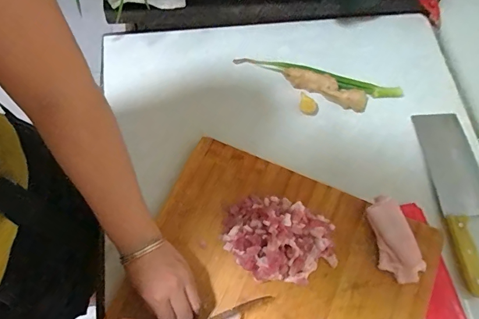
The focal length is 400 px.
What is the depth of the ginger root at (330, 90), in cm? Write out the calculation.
Edge pixels: (282, 71), (366, 105)
Real size: about 15.1 cm
Apparent size = sqrt((366 - 282)^2 + (105 - 71)^2) = 91 px
Depth = focal length * real size / apparent size = 400 * 15.1 / 91 = 66.4 cm
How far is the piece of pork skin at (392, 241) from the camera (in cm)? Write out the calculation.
Edge pixels: (375, 199), (409, 283)
Real size: about 11.8 cm
Apparent size = sqrt((409 - 375)^2 + (283 - 199)^2) = 91 px
Depth = focal length * real size / apparent size = 400 * 11.8 / 91 = 51.9 cm
